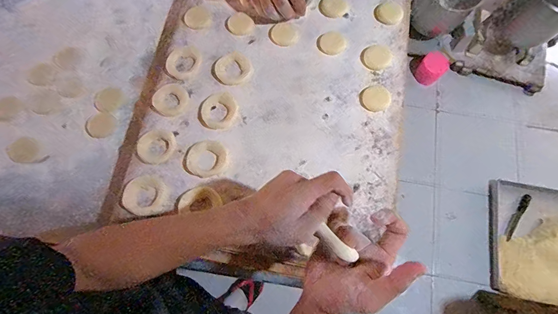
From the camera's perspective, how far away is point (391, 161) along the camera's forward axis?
515mm

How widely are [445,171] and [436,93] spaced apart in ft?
1.452

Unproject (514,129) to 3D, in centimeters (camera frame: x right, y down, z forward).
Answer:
(124.8, -14.5, 167.4)

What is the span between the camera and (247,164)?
0.509 metres

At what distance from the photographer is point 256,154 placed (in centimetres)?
51.3

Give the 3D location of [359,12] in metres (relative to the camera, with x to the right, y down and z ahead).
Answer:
(0.155, -0.279, 0.608)

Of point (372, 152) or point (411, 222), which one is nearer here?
point (372, 152)

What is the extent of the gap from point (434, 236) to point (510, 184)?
48.2cm

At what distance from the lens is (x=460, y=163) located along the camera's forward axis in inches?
62.70

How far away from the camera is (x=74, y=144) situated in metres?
0.567

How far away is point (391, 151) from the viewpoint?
1.710 feet

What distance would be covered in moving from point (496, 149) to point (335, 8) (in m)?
1.455

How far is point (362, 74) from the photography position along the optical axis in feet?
1.849

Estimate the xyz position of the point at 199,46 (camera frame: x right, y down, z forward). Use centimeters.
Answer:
(-14.4, -20.0, 57.4)

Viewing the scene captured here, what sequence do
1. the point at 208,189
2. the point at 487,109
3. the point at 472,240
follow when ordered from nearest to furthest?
1. the point at 208,189
2. the point at 472,240
3. the point at 487,109

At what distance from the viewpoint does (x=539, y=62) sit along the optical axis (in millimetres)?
1693

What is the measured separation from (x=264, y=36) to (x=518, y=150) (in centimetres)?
164.9

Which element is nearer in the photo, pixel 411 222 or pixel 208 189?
pixel 208 189

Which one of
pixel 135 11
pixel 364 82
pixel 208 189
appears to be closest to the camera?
pixel 208 189

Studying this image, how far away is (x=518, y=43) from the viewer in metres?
1.548

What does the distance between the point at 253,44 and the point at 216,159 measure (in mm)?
229

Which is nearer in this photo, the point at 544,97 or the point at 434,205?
the point at 434,205

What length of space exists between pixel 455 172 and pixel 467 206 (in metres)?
0.169
